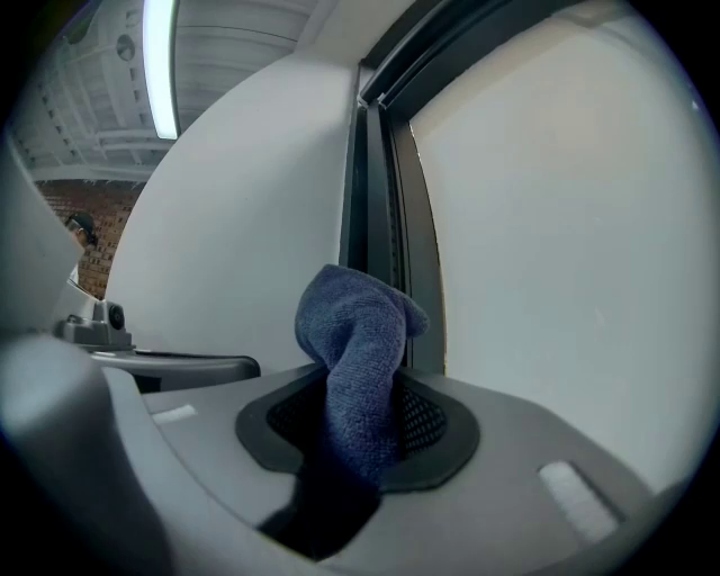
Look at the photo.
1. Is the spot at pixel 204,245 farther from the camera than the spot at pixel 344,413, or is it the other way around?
the spot at pixel 204,245
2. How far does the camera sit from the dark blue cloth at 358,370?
7.7 cm
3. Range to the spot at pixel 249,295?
16.3 cm
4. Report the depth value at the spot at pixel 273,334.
16.8 cm
